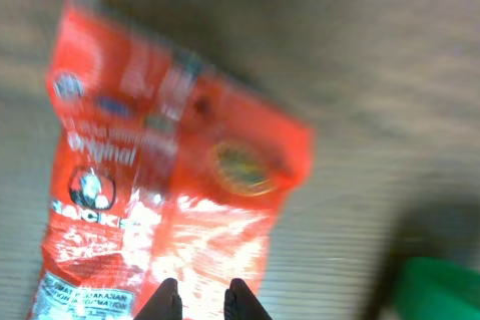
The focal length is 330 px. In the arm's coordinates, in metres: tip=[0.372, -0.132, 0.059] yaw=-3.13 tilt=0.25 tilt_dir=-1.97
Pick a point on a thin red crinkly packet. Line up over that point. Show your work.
Thin red crinkly packet: pixel (182, 156)
Spot straight below the gripper: (186, 230)
Gap right in the image ~ -0.001 m
Gap up in the image ~ 0.033 m
Image right, in the arm's axes = (cos(yaw), sin(yaw)) = (cos(-3.13), sin(-3.13)) = (-1.000, -0.012)
Image up, in the arm's axes = (-sin(yaw), cos(yaw)) = (0.012, -1.000)
Move = gap right * image right + gap up * image up = -0.001 * (-1.000, -0.012) + 0.033 * (0.012, -1.000) = (0.001, -0.033) m
New position = tip + move = (0.372, -0.132) + (0.001, -0.033) = (0.373, -0.165) m
Distance to move = sqrt(0.001**2 + (-0.033)**2) = 0.033 m
Lined up before moving (within 0.02 m)? 0.033 >= 0.02, so no
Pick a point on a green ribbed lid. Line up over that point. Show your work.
Green ribbed lid: pixel (456, 306)
Spot straight below the gripper: (186, 230)
Gap right in the image ~ 0.113 m
Gap up in the image ~ -0.027 m
Image right, in the arm's axes = (cos(yaw), sin(yaw)) = (cos(-3.13), sin(-3.13)) = (-1.000, -0.012)
Image up, in the arm's axes = (-sin(yaw), cos(yaw)) = (0.012, -1.000)
Move = gap right * image right + gap up * image up = 0.113 * (-1.000, -0.012) + (-0.027) * (0.012, -1.000) = (-0.113, 0.026) m
New position = tip + move = (0.372, -0.132) + (-0.113, 0.026) = (0.259, -0.106) m
Distance to move = sqrt((-0.113)**2 + 0.026**2) = 0.116 m
Lined up before moving (within 0.02 m)? 0.116 >= 0.02, so no
